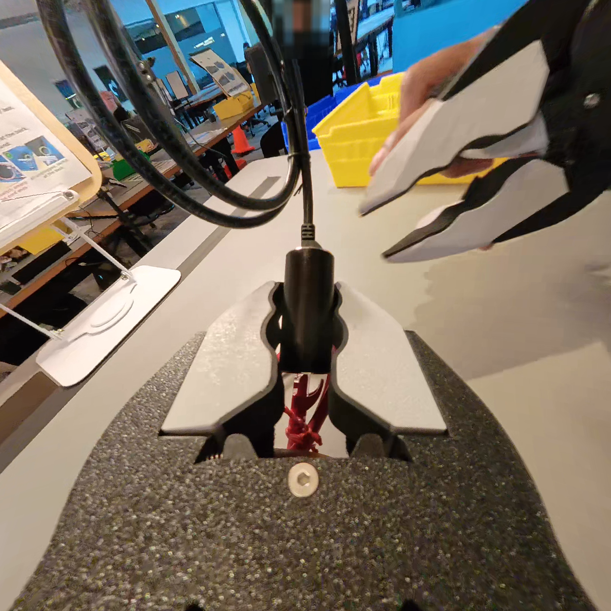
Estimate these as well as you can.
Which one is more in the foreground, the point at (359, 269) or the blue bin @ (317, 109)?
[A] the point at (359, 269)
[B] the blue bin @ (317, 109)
A
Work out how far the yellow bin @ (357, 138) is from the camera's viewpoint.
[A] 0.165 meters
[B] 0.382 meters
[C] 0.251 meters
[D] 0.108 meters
B
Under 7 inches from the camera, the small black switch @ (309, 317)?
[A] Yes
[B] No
A
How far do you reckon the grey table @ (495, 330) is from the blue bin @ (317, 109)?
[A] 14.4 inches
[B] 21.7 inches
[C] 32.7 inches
C
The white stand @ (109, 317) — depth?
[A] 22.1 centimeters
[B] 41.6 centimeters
B
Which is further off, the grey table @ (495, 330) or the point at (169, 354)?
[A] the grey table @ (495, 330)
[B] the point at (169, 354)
B
